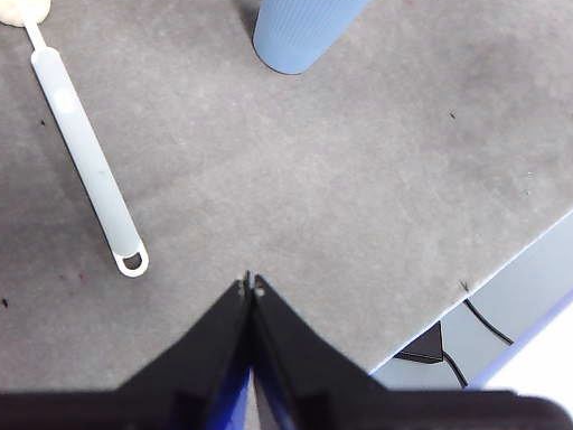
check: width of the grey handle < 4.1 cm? yes
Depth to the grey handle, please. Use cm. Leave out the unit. 32.5
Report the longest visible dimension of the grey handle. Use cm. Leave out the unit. 16.8
